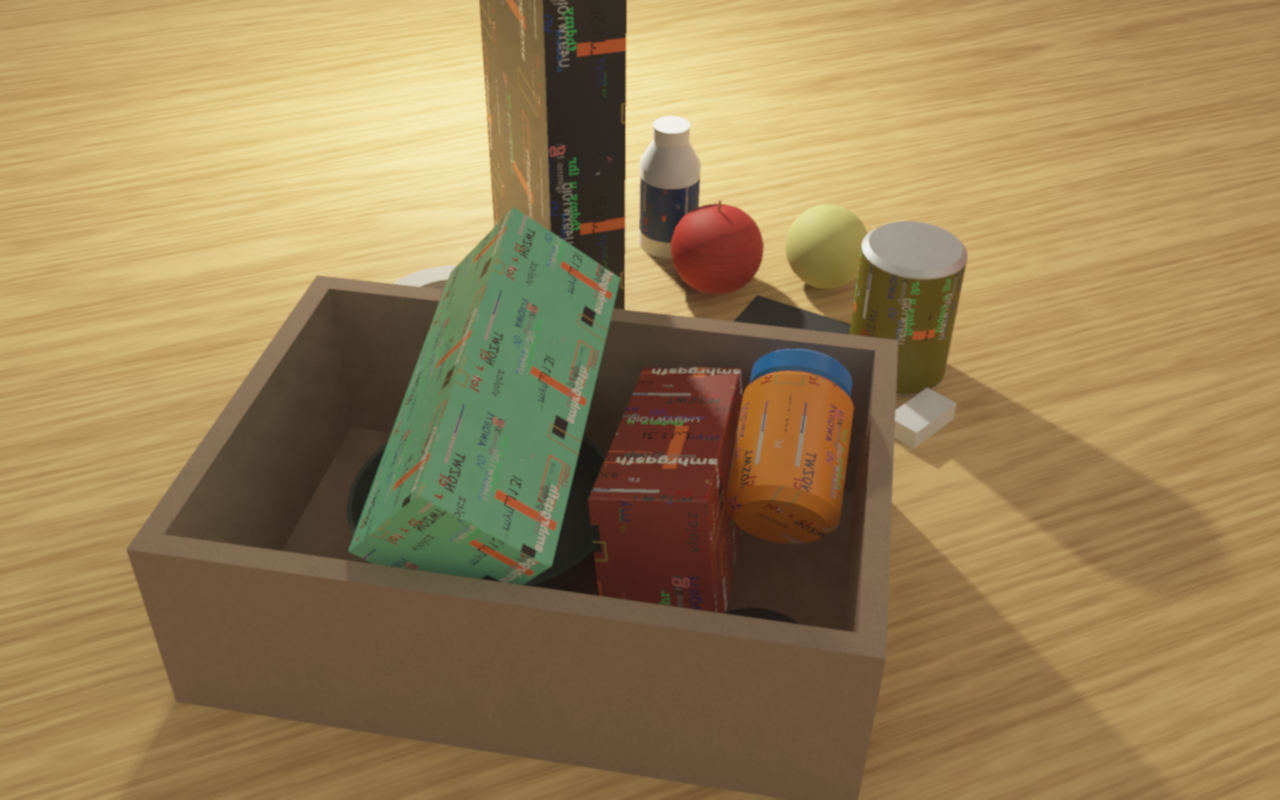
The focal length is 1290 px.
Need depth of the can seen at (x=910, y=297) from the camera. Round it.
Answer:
The can seen at (x=910, y=297) lies at roughly 90 centimeters from the camera.
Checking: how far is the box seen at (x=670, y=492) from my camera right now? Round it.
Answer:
The box seen at (x=670, y=492) lies at roughly 67 centimeters from the camera.
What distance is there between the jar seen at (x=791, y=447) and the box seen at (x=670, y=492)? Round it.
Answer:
The distance of the jar seen at (x=791, y=447) from the box seen at (x=670, y=492) is about 8 centimeters.
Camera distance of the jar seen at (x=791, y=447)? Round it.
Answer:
The distance from the camera to the jar seen at (x=791, y=447) comes out to 71 centimeters.
